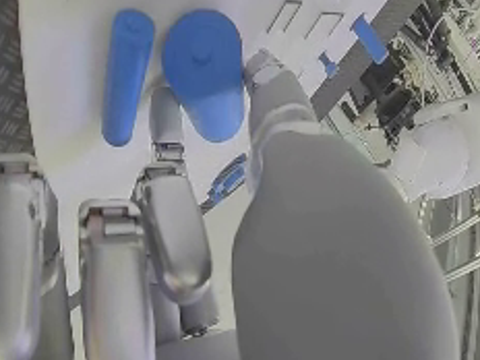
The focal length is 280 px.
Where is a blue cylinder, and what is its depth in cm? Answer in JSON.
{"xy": [131, 44], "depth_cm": 8.2}
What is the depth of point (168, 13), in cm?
10.2
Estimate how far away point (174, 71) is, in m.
0.11
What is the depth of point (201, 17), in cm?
10.9
